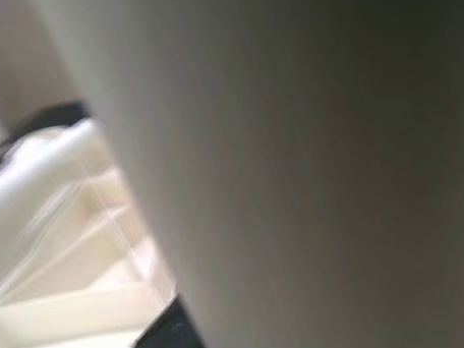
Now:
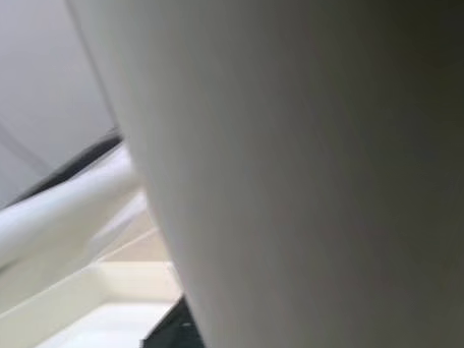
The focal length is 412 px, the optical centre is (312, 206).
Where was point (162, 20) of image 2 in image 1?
out of view
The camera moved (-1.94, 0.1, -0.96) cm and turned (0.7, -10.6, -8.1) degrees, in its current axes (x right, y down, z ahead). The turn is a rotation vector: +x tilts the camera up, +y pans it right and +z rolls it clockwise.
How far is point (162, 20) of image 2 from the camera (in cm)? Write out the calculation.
Same point in image 1: out of view, so can't triangulate
Depth by eye ≈ 4.6 cm
